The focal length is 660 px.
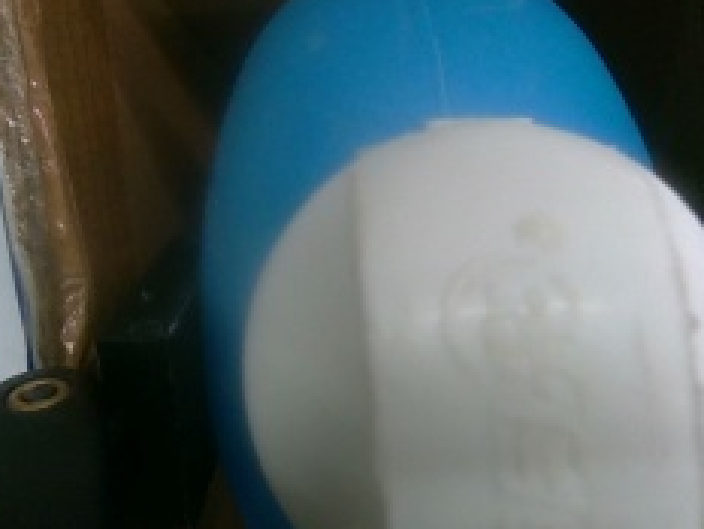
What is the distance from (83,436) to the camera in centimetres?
6.6

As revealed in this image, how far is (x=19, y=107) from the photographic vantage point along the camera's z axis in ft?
0.256

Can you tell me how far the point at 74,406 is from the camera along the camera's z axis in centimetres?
7.0

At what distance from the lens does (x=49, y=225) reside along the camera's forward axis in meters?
0.080

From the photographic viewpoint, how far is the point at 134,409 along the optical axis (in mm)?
75

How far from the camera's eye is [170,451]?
0.250 ft

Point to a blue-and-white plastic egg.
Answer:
(469, 340)

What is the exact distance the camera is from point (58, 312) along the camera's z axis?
0.080 metres

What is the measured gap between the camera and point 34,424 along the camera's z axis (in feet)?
0.221
